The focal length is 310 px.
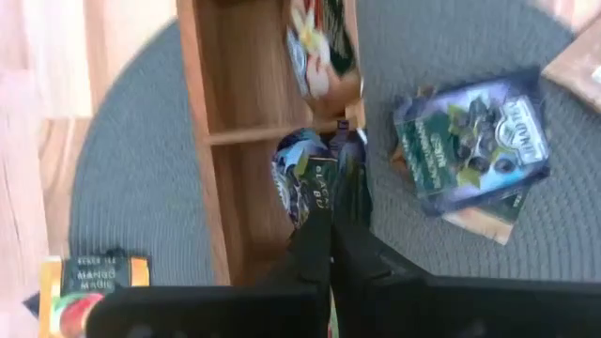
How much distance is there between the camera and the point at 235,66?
0.576ft

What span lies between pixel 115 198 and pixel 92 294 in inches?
2.54

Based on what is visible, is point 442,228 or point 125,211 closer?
point 442,228

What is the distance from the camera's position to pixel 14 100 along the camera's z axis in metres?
0.212

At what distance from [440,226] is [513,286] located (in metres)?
0.154

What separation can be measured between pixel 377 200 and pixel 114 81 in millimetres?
186

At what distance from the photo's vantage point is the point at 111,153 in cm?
20.4

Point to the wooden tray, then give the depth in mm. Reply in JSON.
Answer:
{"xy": [202, 104], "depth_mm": 140}

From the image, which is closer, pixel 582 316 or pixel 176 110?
pixel 582 316

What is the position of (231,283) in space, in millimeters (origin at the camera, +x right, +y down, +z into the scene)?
(-33, 55, 150)

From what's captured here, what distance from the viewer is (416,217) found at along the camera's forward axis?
0.178 metres

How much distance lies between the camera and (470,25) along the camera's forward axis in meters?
0.163

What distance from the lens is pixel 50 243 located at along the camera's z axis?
220mm

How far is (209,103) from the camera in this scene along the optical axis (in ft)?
0.475

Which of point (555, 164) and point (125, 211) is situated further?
point (125, 211)

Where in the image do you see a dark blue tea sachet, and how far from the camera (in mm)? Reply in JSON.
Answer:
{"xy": [302, 176], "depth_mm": 121}

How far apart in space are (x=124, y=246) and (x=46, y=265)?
0.152 feet

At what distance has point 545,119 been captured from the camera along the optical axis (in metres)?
0.149

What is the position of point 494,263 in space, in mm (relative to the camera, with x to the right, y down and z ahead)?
(114, 53, 174)
